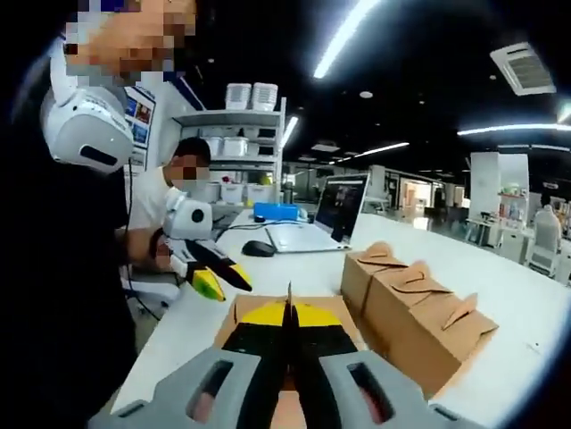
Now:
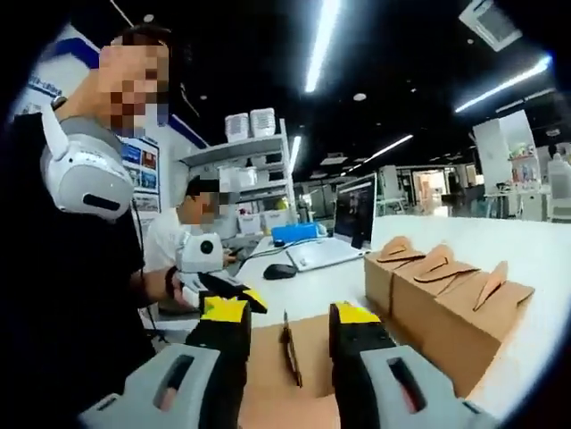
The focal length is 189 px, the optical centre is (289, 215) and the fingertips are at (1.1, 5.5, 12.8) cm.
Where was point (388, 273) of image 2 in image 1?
[367, 275]
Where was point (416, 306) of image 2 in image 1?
[388, 311]
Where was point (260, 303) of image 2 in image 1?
[246, 280]
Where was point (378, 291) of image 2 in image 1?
[354, 289]
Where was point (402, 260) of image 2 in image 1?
[382, 265]
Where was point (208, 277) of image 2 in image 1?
[195, 246]
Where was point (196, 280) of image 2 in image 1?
[184, 248]
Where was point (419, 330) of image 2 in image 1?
[388, 334]
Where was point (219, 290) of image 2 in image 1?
[207, 261]
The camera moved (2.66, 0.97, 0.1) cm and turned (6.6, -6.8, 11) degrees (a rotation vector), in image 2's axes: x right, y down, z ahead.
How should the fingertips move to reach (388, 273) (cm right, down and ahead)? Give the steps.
In image 1: (367, 275)
Lens distortion: too large to triangulate
Depth by eye ≈ 23.4 cm
Right of the camera ≈ 14.1 cm
Down from the camera ≈ 8.3 cm
From the fingertips = (right, down, depth) - fingertips = (14.1, 8.3, 23.4) - (1.1, 5.5, 12.8) = (13.0, 2.8, 10.6) cm
Would the fingertips close on that exact spot? no
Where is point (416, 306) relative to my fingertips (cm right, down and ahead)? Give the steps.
In image 1: (388, 311)
Lens distortion: too large to triangulate
Depth by eye ≈ 16.5 cm
Right of the camera ≈ 14.8 cm
Down from the camera ≈ 10.5 cm
From the fingertips = (right, down, depth) - fingertips = (14.8, 10.5, 16.5) - (1.1, 5.5, 12.8) = (13.7, 5.0, 3.7) cm
Would the fingertips close on that exact spot? no
